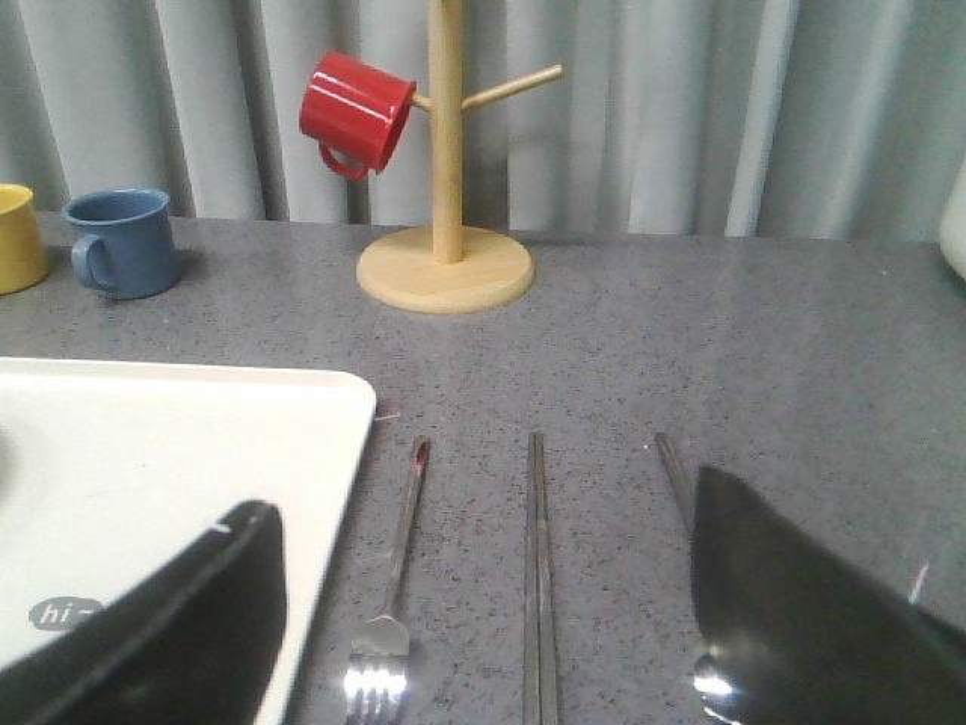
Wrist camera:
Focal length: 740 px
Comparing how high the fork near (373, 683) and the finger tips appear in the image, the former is lower.
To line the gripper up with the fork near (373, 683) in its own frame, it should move 0.047 m left and 0.165 m down.
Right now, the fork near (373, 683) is 0.221 m from the gripper tips.
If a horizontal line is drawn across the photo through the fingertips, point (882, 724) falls below it.
